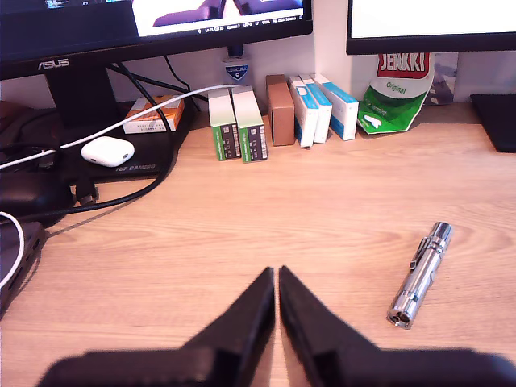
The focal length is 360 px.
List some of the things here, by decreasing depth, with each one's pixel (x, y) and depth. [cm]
1. green candy bag: [401, 83], 52.8 cm
2. orange and white box: [151, 122], 51.3 cm
3. blue and white box: [343, 118], 48.9 cm
4. brown box: [280, 103], 48.3 cm
5. blue and white box: [323, 103], 47.9 cm
6. blue and white box: [305, 107], 47.3 cm
7. black cable: [60, 152], 46.7 cm
8. green and white box: [223, 124], 45.0 cm
9. green and white box: [251, 127], 44.3 cm
10. black computer monitor: [374, 27], 43.2 cm
11. black computer monitor: [72, 43], 41.7 cm
12. black computer mouse: [22, 193], 37.3 cm
13. white cable: [17, 263], 30.3 cm
14. silver metal flashlight: [430, 252], 29.3 cm

